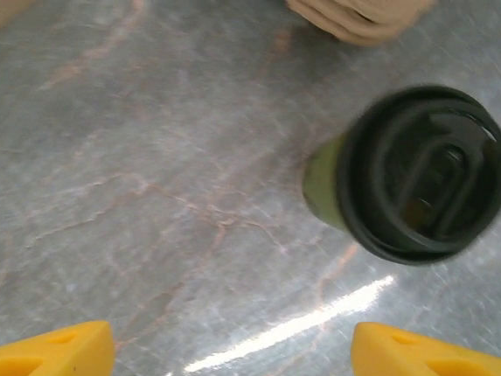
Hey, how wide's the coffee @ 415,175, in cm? 8.4
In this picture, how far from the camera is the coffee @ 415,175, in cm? 15.7
